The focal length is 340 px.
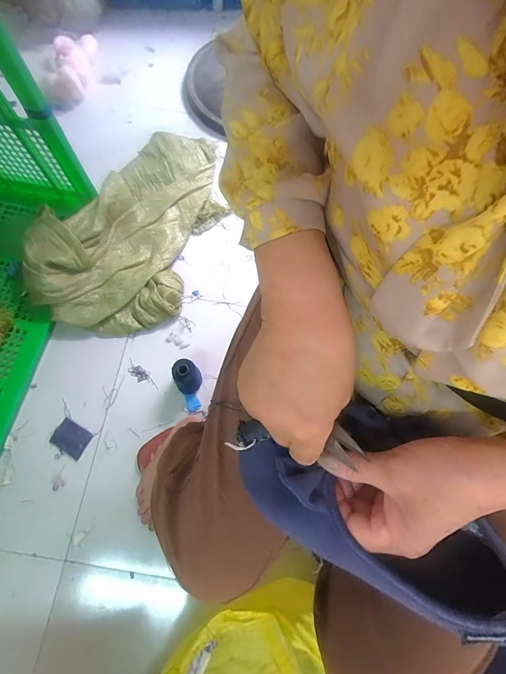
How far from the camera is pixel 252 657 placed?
2.128 feet

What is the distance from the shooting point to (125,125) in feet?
3.522

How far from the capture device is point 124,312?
81.6 cm

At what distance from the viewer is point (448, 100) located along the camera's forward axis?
5.68 inches

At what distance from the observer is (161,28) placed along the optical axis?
1158 mm

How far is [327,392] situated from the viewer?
0.699 feet

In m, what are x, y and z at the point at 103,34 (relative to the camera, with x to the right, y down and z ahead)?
(-0.498, -1.010, 1.128)

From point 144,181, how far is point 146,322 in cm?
41.1

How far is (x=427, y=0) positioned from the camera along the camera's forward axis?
13.2 cm

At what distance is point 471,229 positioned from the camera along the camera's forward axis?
15.3 centimetres

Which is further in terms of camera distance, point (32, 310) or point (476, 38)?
point (32, 310)

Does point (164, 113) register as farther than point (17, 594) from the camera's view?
Yes

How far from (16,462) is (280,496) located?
0.720 metres

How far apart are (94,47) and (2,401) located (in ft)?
3.706

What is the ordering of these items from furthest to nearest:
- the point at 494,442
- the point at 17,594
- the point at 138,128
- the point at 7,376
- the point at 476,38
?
the point at 138,128
the point at 7,376
the point at 17,594
the point at 494,442
the point at 476,38

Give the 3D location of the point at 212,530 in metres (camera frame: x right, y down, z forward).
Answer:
(-0.035, 0.169, 0.295)

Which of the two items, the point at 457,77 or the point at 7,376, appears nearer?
the point at 457,77

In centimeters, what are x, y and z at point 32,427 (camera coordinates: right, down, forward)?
(-49.1, 20.2, 75.3)

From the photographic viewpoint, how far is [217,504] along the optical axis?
0.989 feet

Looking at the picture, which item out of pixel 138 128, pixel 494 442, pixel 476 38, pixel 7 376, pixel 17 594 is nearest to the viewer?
pixel 476 38

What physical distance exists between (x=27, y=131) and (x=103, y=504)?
799 mm

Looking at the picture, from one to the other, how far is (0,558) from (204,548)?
672 mm

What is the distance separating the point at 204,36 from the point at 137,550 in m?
1.590
